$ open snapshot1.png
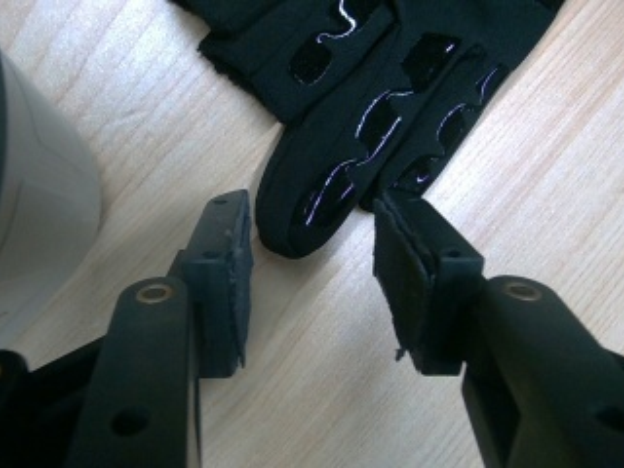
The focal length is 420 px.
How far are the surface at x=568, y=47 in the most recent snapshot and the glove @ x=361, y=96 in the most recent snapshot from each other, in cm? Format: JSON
{"answer_cm": 7.9}

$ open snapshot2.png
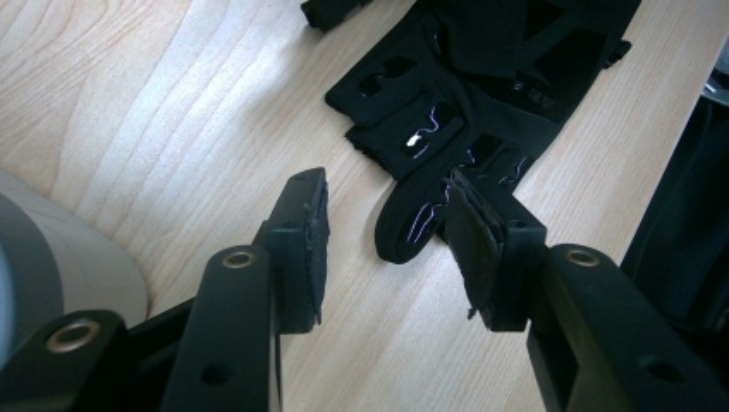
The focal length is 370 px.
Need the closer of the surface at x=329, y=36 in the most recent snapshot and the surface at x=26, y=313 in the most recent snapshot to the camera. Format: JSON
{"answer": "surface at x=26, y=313 in the most recent snapshot"}

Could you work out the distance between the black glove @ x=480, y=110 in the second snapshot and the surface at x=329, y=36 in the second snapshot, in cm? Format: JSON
{"answer_cm": 8.3}

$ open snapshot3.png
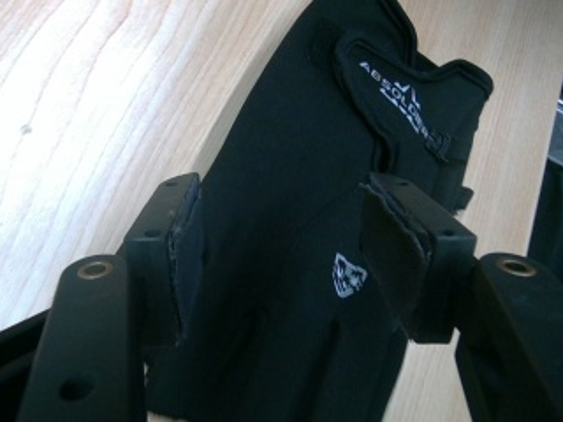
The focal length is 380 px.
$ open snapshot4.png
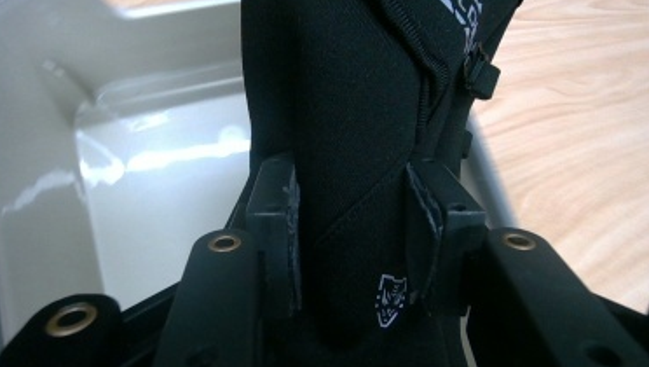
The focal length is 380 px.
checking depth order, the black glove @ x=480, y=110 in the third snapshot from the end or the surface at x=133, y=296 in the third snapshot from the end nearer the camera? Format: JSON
{"answer": "surface at x=133, y=296 in the third snapshot from the end"}

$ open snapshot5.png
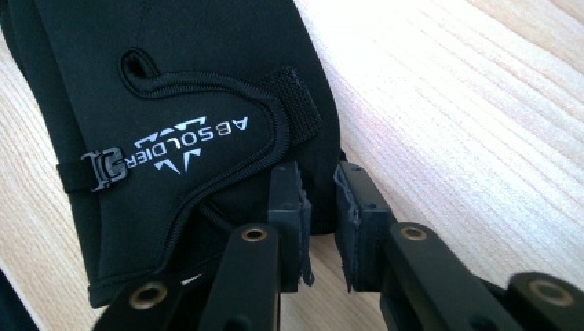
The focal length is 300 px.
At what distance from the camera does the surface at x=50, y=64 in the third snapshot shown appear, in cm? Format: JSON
{"answer_cm": 16.2}

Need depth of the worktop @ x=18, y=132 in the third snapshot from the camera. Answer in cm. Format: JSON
{"answer_cm": 15.2}

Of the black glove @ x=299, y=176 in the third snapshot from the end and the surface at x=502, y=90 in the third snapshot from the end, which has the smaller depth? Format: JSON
{"answer": "black glove @ x=299, y=176 in the third snapshot from the end"}

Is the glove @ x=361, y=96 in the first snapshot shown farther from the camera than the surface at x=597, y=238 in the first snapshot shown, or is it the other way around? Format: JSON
{"answer": "surface at x=597, y=238 in the first snapshot shown"}

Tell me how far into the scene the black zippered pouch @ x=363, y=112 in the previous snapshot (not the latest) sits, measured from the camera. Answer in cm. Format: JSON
{"answer_cm": 8.9}

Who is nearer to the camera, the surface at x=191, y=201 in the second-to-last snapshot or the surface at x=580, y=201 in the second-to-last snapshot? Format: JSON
{"answer": "surface at x=191, y=201 in the second-to-last snapshot"}

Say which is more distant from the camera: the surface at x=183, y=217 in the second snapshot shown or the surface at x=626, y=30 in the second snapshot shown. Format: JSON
{"answer": "surface at x=626, y=30 in the second snapshot shown"}

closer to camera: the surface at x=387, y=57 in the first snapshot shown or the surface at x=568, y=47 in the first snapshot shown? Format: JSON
{"answer": "surface at x=387, y=57 in the first snapshot shown"}

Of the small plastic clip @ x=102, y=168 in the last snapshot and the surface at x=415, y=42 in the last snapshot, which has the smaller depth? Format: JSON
{"answer": "small plastic clip @ x=102, y=168 in the last snapshot"}

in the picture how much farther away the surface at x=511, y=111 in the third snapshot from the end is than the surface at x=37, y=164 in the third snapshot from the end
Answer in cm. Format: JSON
{"answer_cm": 6.9}

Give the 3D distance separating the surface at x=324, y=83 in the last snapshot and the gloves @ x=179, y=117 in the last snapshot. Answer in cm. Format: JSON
{"answer_cm": 4.5}

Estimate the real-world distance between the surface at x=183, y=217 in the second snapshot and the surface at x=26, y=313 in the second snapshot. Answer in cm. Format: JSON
{"answer_cm": 9.2}

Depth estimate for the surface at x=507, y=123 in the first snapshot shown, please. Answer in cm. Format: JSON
{"answer_cm": 14.1}

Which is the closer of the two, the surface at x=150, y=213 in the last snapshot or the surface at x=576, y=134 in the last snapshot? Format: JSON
{"answer": "surface at x=150, y=213 in the last snapshot"}

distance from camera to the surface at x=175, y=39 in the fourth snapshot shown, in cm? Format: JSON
{"answer_cm": 21.2}

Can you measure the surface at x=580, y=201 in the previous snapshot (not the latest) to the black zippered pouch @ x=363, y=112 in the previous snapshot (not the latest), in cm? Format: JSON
{"answer_cm": 24.9}

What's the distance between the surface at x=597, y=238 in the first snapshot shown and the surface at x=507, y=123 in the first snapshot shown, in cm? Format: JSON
{"answer_cm": 5.0}

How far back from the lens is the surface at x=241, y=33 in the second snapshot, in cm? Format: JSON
{"answer_cm": 17.9}

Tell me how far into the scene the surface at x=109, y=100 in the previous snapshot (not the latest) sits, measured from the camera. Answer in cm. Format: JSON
{"answer_cm": 22.4}

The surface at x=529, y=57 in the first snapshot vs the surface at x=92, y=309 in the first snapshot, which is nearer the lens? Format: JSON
{"answer": "surface at x=92, y=309 in the first snapshot"}

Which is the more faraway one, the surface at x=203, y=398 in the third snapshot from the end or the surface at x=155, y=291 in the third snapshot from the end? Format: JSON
{"answer": "surface at x=203, y=398 in the third snapshot from the end"}

